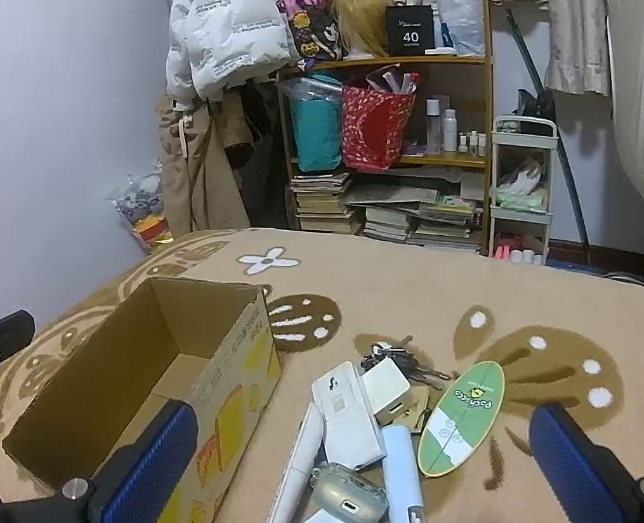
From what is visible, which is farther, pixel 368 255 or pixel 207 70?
pixel 207 70

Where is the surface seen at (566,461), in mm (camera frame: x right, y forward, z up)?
(57, 70, -47)

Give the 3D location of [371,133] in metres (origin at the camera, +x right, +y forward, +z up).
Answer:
(0.139, 1.105, 0.379)

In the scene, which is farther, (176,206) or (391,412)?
(176,206)

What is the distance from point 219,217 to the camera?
1.42 meters

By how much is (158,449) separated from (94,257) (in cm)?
149.0

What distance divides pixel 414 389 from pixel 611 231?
1333 millimetres

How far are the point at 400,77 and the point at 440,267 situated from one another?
2.350ft

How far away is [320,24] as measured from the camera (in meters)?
1.12

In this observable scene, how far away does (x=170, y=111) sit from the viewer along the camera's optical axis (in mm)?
1249

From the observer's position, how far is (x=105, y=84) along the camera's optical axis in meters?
1.23

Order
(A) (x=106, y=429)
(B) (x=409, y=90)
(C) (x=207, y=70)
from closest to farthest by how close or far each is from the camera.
(A) (x=106, y=429) < (C) (x=207, y=70) < (B) (x=409, y=90)

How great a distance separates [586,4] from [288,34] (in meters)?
0.90

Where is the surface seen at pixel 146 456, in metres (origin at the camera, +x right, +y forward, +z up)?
(-0.042, 0.077, -0.044)

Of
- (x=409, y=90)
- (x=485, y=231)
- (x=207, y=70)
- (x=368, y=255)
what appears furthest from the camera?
(x=485, y=231)

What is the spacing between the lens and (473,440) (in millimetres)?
290

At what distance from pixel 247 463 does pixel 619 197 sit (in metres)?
1.47

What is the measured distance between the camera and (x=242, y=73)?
0.98 metres

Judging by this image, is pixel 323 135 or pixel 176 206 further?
pixel 176 206

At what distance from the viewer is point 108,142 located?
1297 mm

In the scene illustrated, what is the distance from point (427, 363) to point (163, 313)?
0.977 ft

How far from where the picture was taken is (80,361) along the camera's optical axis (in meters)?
0.30

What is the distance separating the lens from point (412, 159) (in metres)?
1.18
